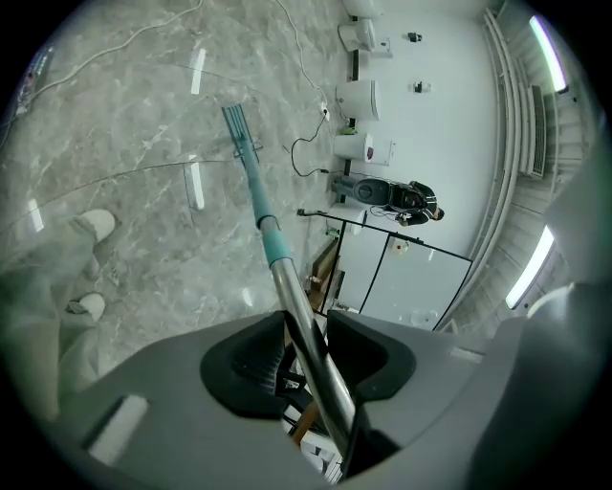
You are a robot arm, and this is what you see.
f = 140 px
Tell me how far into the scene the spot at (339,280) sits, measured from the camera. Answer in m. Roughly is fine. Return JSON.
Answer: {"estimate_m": 3.17}
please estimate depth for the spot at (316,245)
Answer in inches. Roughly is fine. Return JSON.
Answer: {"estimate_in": 80}
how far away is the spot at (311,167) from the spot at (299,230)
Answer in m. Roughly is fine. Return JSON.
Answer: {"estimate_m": 0.62}
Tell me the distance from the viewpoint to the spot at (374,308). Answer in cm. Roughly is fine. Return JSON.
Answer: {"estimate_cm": 143}
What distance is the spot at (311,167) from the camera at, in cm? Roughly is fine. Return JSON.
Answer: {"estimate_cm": 125}
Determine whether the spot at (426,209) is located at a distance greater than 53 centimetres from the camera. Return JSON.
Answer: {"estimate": true}
